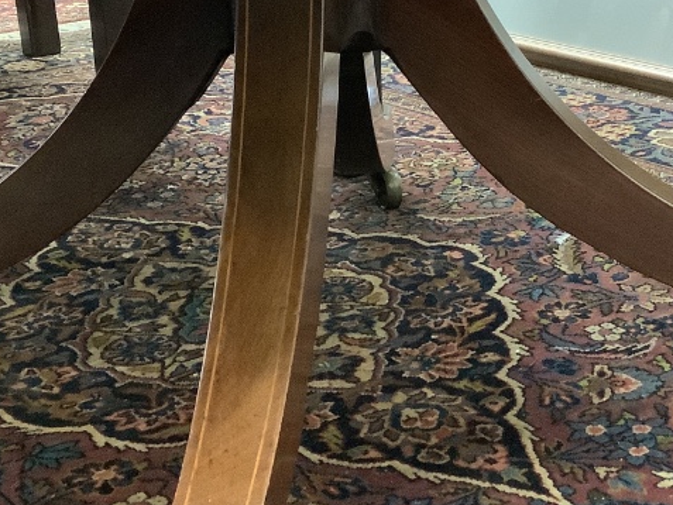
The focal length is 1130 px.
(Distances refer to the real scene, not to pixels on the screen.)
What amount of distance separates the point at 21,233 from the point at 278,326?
28 cm

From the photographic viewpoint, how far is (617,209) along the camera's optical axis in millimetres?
717

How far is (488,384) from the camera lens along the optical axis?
31.3 inches

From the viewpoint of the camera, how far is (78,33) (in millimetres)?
1898

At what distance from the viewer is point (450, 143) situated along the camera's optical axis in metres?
1.30

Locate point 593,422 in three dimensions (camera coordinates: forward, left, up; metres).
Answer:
(0.74, -0.17, -0.11)

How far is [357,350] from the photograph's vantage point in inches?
33.2

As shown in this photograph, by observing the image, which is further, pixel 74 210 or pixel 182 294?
pixel 182 294

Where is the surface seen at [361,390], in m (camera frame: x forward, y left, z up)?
(0.79, -0.02, -0.10)

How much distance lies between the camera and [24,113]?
1.47 m

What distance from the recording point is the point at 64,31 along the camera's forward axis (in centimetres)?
191

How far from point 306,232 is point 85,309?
14.0 inches

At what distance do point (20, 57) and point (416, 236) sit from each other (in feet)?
3.14

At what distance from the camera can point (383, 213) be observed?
3.62 ft

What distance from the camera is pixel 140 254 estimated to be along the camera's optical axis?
1024 millimetres

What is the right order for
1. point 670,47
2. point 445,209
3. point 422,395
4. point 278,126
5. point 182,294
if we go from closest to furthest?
point 278,126 → point 422,395 → point 182,294 → point 445,209 → point 670,47

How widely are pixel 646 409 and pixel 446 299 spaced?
0.70 ft

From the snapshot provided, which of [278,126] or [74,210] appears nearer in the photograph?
[278,126]

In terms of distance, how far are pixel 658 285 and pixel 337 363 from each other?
296mm

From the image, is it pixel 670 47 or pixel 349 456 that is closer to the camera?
pixel 349 456

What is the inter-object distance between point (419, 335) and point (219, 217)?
31 cm

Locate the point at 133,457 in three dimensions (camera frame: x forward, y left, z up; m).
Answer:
(0.72, 0.13, -0.13)

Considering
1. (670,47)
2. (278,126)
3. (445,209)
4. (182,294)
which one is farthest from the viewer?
(670,47)
